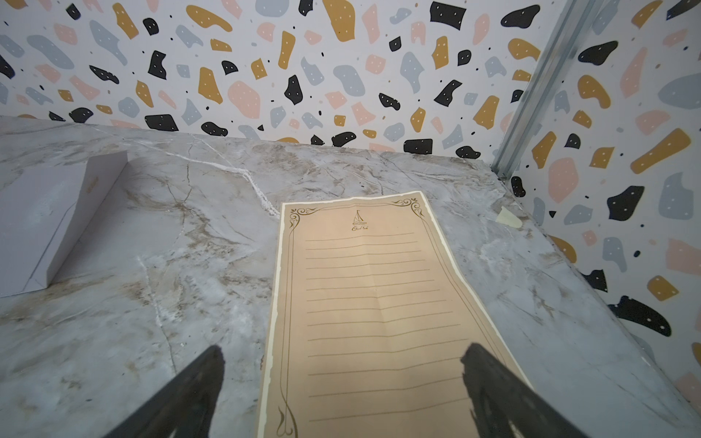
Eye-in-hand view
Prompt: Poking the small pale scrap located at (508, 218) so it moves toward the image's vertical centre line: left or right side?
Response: right

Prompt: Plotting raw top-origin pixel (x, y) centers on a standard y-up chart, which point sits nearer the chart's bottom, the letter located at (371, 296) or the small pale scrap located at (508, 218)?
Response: the small pale scrap

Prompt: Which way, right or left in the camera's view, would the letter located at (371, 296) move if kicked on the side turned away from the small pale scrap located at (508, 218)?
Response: right

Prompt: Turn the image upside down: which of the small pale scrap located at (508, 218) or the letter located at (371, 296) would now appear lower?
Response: the small pale scrap

